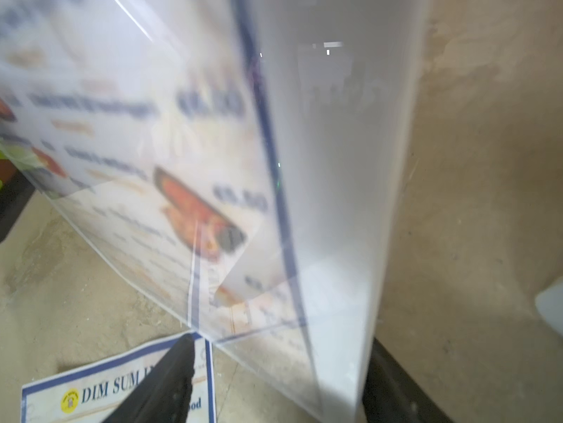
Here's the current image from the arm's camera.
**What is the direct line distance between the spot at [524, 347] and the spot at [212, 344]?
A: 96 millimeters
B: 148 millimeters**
B

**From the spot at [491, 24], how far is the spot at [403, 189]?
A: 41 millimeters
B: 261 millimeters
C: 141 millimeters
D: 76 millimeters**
C

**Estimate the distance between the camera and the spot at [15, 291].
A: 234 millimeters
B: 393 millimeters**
A

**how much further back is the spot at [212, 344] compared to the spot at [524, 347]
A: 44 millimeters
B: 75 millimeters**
A

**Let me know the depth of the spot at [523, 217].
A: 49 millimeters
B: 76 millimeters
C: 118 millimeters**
C

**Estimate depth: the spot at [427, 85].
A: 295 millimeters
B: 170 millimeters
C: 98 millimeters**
B

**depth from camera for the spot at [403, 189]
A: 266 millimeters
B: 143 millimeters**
B

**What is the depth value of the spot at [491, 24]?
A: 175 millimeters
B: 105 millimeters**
A

